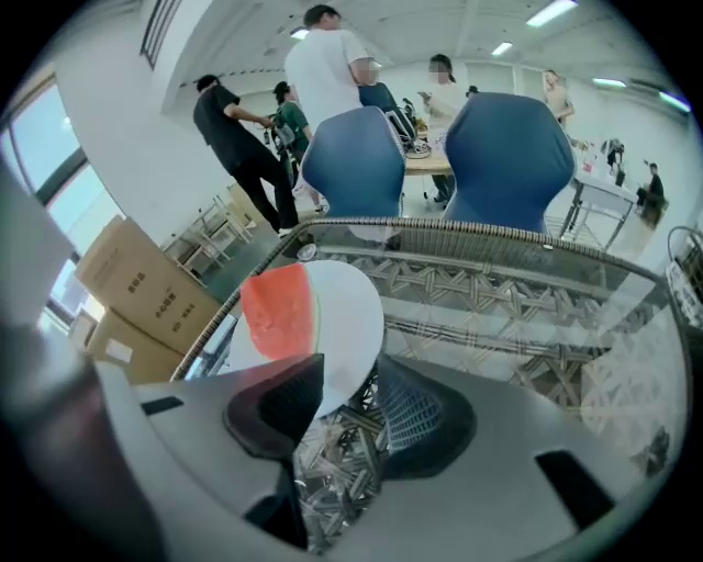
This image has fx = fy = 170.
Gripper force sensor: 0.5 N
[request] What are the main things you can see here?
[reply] A gripper, red wedge, white plate, glass-topped table, blue chairs, cardboard boxes, people
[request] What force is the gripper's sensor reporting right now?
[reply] The gripper's force sensor is reporting 0.5 N.
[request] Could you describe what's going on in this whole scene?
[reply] A gripper with dark, textured fingertips is held over a glass-topped table with a woven pattern beneath the glass, where a red wedge sits on a round white plate. Behind it are two blue chairs and several people standing around a bright, white-walled room. Cardboard boxes are stacked on the left near the windows.
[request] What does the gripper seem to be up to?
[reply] It seems to be reaching toward the red wedge and the white plate, perhaps to pick up or place the wedge.
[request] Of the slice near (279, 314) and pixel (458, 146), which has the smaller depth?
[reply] the slice near (279, 314)
